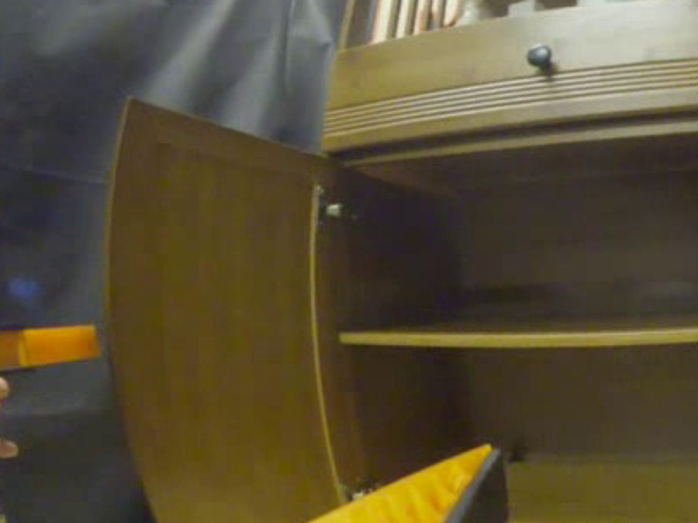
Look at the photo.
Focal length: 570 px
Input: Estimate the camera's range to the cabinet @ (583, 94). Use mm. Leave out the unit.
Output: 459
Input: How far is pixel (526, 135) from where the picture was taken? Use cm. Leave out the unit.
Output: 50
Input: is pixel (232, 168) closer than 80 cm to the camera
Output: Yes
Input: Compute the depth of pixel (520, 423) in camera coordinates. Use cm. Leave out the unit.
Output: 80
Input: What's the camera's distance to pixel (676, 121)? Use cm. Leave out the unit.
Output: 41
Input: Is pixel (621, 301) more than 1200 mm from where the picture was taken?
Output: No
